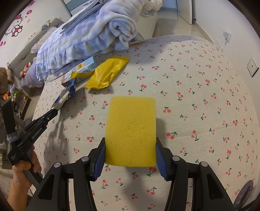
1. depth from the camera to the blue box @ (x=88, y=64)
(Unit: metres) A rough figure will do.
approximately 0.23 m
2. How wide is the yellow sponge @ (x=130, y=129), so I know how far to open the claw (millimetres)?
approximately 58 mm
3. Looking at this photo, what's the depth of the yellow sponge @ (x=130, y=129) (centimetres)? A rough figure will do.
approximately 11 cm
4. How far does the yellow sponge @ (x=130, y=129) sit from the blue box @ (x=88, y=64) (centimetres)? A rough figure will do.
approximately 23 cm
